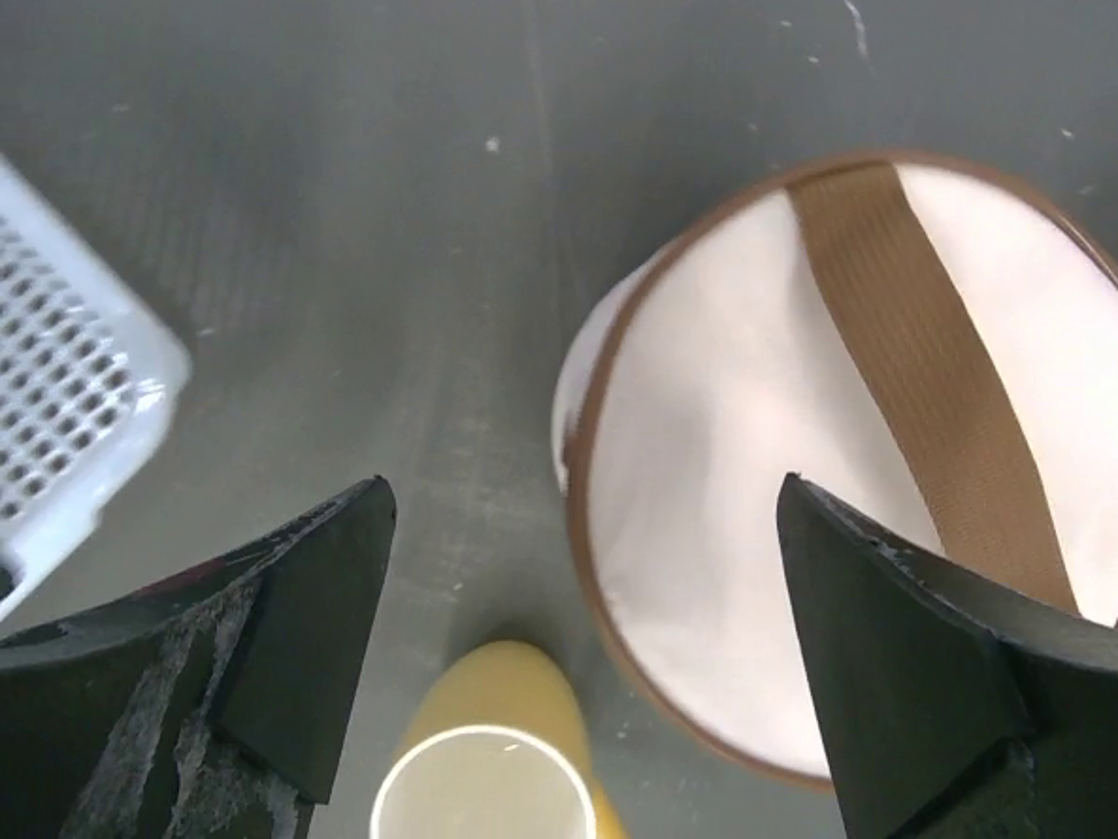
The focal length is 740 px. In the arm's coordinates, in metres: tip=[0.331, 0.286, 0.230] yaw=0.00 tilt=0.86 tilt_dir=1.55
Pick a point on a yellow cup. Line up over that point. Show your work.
Yellow cup: at (481, 772)
Going straight down, the gripper lands at: (583, 477)
Offset right in the picture ≈ -0.037 m
Offset up in the picture ≈ -0.128 m
Picture right, in the arm's axes = (cos(yaw), sin(yaw)) = (cos(0.00), sin(0.00)) = (1.000, 0.000)
Picture up, in the arm's axes = (-sin(yaw), cos(yaw)) = (0.000, 1.000)
Move = offset right × picture right + offset up × picture up = -0.037 × (1.000, 0.000) + (-0.128) × (0.000, 1.000) = (-0.037, -0.128) m
Target = tip + move = (0.331, 0.286) + (-0.037, -0.128) = (0.294, 0.158) m
Length of the move = √((-0.037)² + (-0.128)²) = 0.133 m
Lined up already (within 0.02 m)? 0.133 ≥ 0.02, so no
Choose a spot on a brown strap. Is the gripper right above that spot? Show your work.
Brown strap: at (937, 364)
Going straight down, the gripper lands at: (583, 477)
Offset right in the picture ≈ 0.087 m
Offset up in the picture ≈ 0.027 m
Picture right, in the arm's axes = (cos(yaw), sin(yaw)) = (cos(0.00), sin(0.00)) = (1.000, 0.000)
Picture up, in the arm's axes = (-sin(yaw), cos(yaw)) = (0.000, 1.000)
Move = offset right × picture right + offset up × picture up = 0.087 × (1.000, 0.000) + 0.027 × (0.000, 1.000) = (0.087, 0.027) m
Target = tip + move = (0.331, 0.286) + (0.087, 0.027) = (0.418, 0.313) m
Length of the move = √(0.087² + 0.027²) = 0.091 m
Lined up (within 0.02 m)? 0.091 ≥ 0.02, so no
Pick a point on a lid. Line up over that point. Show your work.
Lid: at (726, 434)
Going straight down, the gripper lands at: (583, 477)
Offset right in the picture ≈ 0.035 m
Offset up in the picture ≈ 0.010 m
Picture right, in the arm's axes = (cos(yaw), sin(yaw)) = (cos(0.00), sin(0.00)) = (1.000, 0.000)
Picture up, in the arm's axes = (-sin(yaw), cos(yaw)) = (0.000, 1.000)
Move = offset right × picture right + offset up × picture up = 0.035 × (1.000, 0.000) + 0.010 × (0.000, 1.000) = (0.035, 0.010) m
Target = tip + move = (0.331, 0.286) + (0.035, 0.010) = (0.366, 0.296) m
Length of the move = √(0.035² + 0.010²) = 0.036 m
Lined up already (within 0.02 m)? 0.036 ≥ 0.02, so no
